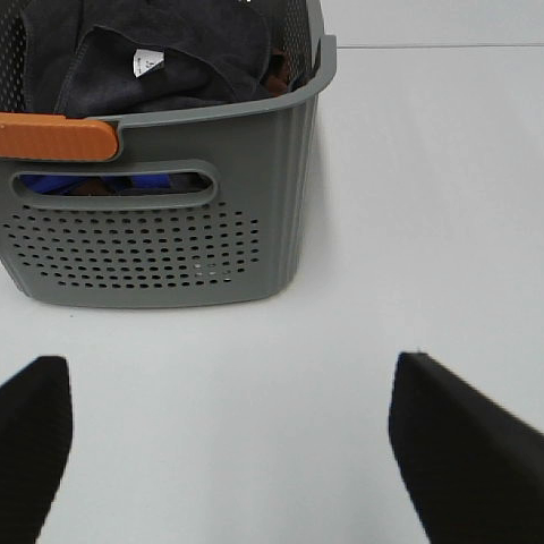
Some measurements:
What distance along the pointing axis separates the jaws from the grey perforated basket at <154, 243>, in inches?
Around 9.8 inches to go.

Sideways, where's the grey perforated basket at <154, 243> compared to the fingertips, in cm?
4.7 centimetres to the left or so.

